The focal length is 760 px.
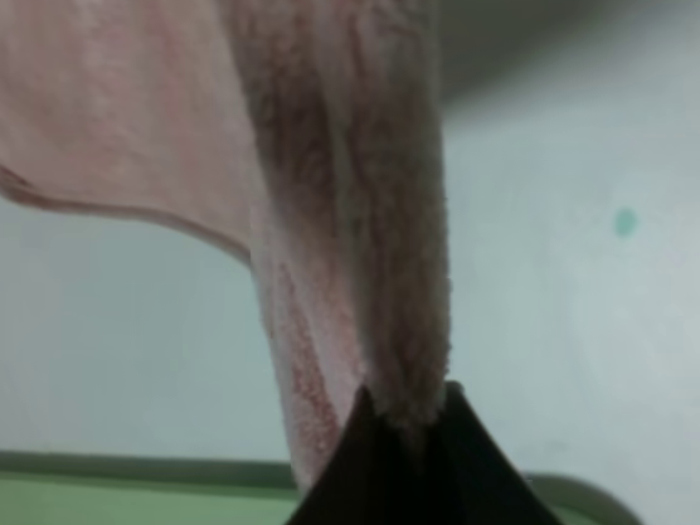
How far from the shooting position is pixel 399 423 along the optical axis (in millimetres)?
104

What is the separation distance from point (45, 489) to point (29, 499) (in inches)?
0.71

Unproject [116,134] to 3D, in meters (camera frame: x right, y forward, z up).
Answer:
(-0.082, 0.273, 0.045)

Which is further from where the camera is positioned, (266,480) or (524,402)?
(266,480)

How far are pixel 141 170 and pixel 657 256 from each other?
0.583ft

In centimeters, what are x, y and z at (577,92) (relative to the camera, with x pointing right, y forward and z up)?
(6.3, 21.2, 4.7)

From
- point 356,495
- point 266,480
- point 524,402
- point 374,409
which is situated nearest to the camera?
point 356,495

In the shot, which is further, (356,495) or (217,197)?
(217,197)

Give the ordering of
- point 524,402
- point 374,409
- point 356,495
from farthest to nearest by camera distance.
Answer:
point 524,402 > point 374,409 > point 356,495

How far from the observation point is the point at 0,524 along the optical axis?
430 millimetres

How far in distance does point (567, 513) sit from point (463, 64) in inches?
6.45

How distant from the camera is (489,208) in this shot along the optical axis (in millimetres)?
237

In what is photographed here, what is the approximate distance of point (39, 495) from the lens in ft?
1.32

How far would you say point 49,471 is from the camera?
392mm

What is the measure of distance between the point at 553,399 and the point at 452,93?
0.11m

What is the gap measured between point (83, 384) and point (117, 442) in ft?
0.11

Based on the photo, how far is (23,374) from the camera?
365 millimetres

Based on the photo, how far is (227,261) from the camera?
287 mm

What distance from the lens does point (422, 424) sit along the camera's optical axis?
0.10 m

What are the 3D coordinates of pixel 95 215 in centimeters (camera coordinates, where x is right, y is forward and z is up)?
(-9.9, 30.3, 1.8)

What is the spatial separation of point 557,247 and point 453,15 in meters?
0.08

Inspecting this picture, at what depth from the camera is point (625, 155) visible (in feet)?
0.70
